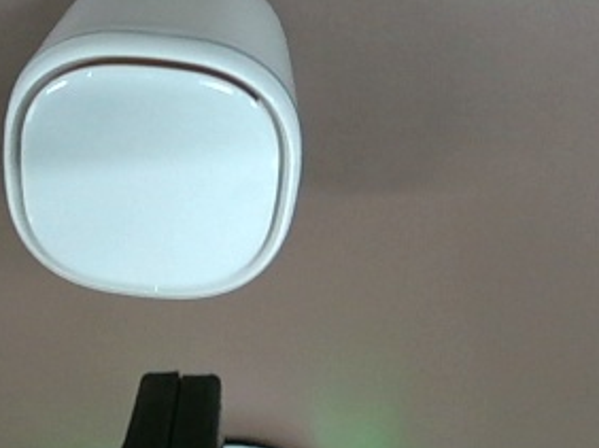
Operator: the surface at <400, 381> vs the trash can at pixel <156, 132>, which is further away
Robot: The surface at <400, 381> is further away.
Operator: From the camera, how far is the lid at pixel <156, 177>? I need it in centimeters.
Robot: 36 cm, roughly.
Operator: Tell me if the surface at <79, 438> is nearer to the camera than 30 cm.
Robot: nope
